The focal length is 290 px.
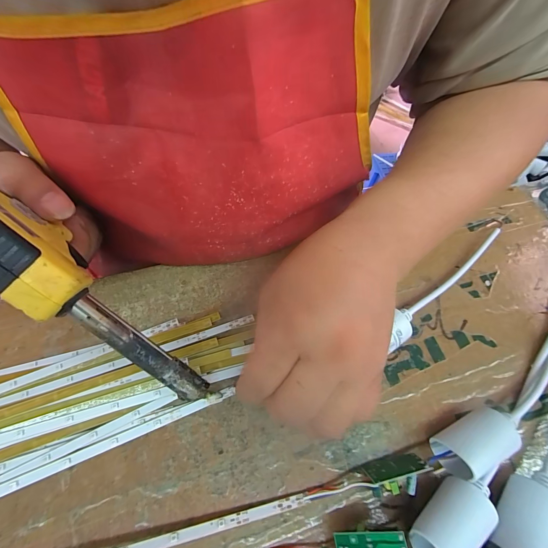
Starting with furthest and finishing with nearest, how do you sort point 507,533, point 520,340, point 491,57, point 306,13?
point 520,340 → point 491,57 → point 507,533 → point 306,13

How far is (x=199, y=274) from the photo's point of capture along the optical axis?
0.245m

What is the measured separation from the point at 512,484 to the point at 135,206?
30.3 cm

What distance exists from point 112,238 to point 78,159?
2.32 inches

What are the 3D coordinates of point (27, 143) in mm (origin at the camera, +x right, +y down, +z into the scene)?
(-161, -85, 189)

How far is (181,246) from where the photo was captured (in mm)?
223

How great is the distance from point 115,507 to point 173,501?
0.109 ft

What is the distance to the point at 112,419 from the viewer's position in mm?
185

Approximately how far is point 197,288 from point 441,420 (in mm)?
205

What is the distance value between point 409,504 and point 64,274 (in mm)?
236

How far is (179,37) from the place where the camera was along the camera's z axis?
14.5 centimetres

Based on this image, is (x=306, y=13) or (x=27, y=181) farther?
(x=27, y=181)

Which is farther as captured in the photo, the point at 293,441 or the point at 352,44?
the point at 293,441

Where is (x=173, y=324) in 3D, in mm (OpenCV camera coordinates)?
(-73, 37, 210)

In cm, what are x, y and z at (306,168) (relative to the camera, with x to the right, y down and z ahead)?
(2.3, -7.3, 20.1)

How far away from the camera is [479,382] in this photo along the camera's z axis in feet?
0.703

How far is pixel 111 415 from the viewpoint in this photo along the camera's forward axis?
0.613 ft

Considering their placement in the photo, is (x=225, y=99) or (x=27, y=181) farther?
(x=27, y=181)

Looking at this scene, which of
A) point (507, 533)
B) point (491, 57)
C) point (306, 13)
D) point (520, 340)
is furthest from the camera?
point (520, 340)

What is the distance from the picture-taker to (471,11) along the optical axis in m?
0.178

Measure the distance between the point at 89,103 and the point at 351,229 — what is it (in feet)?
0.561

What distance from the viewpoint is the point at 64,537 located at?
161mm

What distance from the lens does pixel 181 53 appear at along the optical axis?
0.150 metres
